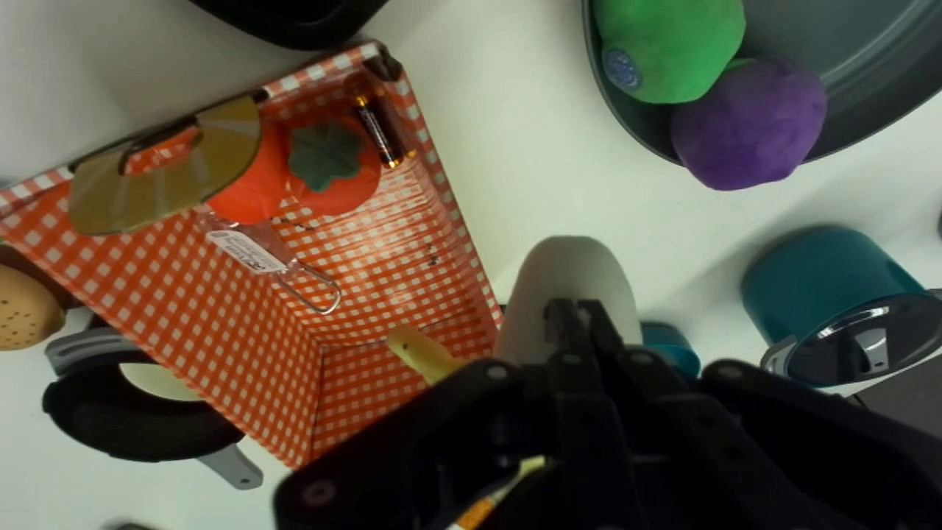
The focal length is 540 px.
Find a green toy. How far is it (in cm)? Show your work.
Location: (672, 39)
Edges: (602, 51), (735, 51)
Span in pixels = 735 - 602 = 133 px
True span ≈ 6.1 cm
Depth = focal length × true span / span in pixels = 540 × 6.1 / 133 = 24.8 cm
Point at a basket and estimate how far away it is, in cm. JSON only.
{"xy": [299, 372], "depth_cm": 38.1}
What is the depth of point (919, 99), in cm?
31.7
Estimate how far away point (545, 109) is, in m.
0.322
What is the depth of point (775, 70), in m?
0.275
